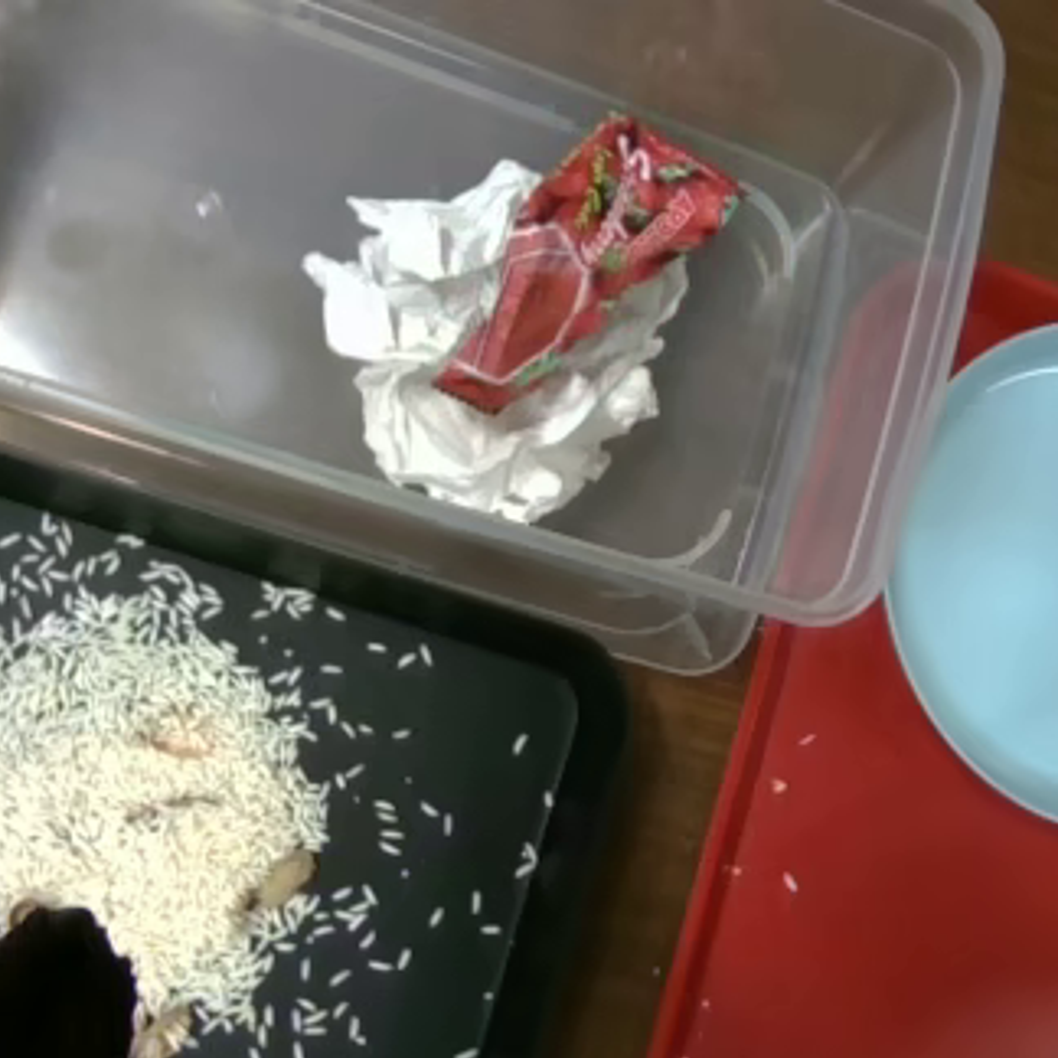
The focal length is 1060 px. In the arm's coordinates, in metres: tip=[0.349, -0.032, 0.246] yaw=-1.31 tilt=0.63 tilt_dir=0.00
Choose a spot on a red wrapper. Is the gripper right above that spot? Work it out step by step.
Red wrapper: at (628, 207)
Going straight down, the gripper lands at: (481, 809)
Offset right in the image ~ 0.040 m
Offset up in the image ~ 0.198 m
Image right, in the arm's axes = (cos(yaw), sin(yaw)) = (cos(-1.31), sin(-1.31)) = (0.258, -0.966)
Image up, in the arm's axes = (-sin(yaw), cos(yaw)) = (0.966, 0.258)
Move = offset right * image right + offset up * image up = 0.040 * (0.258, -0.966) + 0.198 * (0.966, 0.258) = (0.202, 0.012) m
Goal = tip + move = (0.349, -0.032) + (0.202, 0.012) = (0.551, -0.020) m
Distance to move = sqrt(0.202**2 + 0.012**2) = 0.202 m
Lined up (within 0.02 m)? 0.202 >= 0.02, so no
